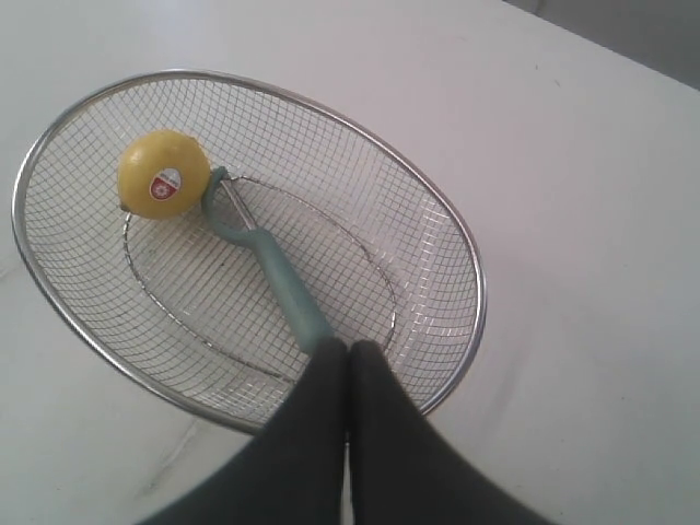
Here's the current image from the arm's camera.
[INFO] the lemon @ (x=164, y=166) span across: 59 mm
